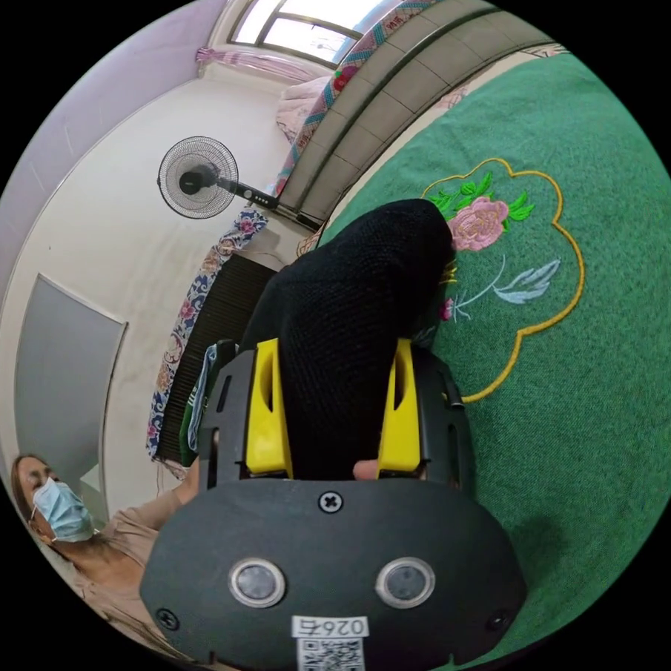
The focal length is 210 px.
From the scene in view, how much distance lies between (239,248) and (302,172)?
2.464 ft

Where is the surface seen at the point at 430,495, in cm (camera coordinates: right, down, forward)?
(2.6, 4.3, 4.3)

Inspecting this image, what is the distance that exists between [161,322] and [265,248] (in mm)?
1034

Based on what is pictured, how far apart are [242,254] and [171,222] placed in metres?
0.742

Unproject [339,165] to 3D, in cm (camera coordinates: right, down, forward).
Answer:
(2.2, -113.7, 113.4)

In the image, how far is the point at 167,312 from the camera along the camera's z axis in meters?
1.285

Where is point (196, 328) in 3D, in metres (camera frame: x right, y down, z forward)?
(-1.004, -0.057, 1.309)

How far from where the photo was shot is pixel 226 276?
140.8 centimetres

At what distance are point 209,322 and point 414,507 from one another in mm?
1612

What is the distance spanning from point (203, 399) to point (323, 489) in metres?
0.895

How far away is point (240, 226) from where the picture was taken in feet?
4.829

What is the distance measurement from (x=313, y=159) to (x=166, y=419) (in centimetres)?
212.5

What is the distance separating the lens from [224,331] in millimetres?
1391

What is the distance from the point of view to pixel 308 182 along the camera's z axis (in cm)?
131.6

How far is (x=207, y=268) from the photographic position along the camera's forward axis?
1344mm

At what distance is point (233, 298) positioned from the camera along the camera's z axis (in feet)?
4.669

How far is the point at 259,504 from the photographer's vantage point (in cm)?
4.2

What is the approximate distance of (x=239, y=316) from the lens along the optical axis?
1.440 meters
